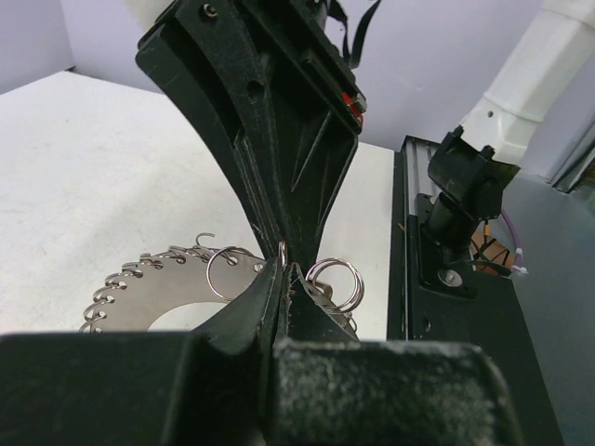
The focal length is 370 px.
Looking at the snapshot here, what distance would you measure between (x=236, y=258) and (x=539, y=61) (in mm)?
378

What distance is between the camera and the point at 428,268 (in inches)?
17.94

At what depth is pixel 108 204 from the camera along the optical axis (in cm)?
46.2

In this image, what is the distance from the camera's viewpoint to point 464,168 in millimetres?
411

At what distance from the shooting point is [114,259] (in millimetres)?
398

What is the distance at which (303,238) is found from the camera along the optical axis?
16.4 centimetres

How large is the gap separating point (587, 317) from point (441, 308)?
19.2 centimetres

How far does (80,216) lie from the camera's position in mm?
439

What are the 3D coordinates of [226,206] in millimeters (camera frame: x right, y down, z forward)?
(-93, -28, 495)

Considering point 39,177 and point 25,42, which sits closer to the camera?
point 39,177

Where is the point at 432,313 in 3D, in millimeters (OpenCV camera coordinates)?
(155, 98, 411)

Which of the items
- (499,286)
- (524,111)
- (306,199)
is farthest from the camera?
(499,286)

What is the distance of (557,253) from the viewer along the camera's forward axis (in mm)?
532

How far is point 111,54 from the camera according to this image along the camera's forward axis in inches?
30.12

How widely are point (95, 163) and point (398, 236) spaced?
44.7cm

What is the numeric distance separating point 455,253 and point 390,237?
8.6 centimetres

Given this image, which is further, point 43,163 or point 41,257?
point 43,163

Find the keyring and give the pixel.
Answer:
[140,295]
